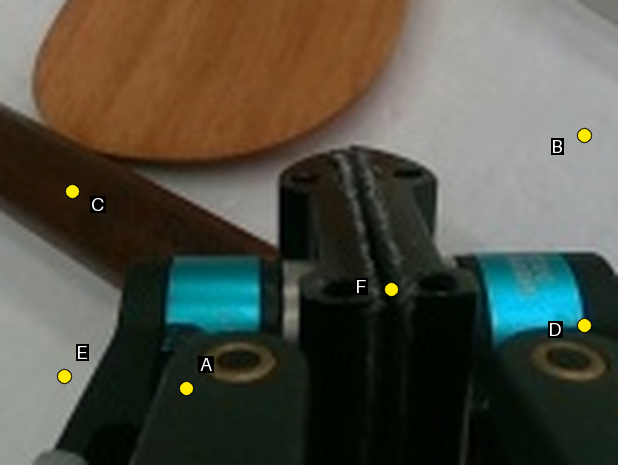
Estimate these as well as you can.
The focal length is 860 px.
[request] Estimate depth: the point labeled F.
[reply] roughly 3.1 inches
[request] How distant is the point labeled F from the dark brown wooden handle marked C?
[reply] roughly 2.8 inches
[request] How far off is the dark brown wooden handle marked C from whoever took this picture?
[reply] roughly 5.2 inches
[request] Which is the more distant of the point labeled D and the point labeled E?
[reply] the point labeled E
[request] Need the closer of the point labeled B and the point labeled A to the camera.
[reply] the point labeled A
